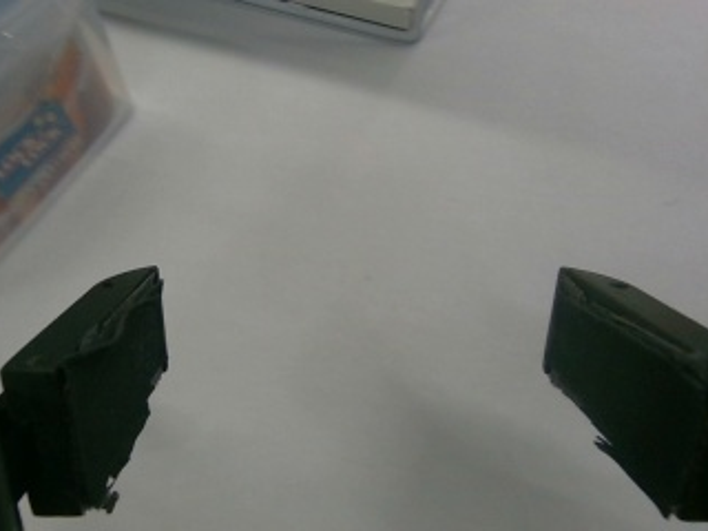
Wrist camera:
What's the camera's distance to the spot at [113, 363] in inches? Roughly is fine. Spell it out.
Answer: three inches
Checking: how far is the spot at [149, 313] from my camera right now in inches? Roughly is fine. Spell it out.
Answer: three inches
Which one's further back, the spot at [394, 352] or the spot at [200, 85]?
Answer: the spot at [200, 85]
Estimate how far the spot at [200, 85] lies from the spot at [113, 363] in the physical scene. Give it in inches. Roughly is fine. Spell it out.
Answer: six inches
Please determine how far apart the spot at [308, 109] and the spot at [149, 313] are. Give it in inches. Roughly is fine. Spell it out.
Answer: five inches
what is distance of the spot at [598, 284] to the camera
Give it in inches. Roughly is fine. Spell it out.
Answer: three inches
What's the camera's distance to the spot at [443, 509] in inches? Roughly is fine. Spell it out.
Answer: five inches
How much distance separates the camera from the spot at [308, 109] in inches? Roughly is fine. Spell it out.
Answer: eight inches
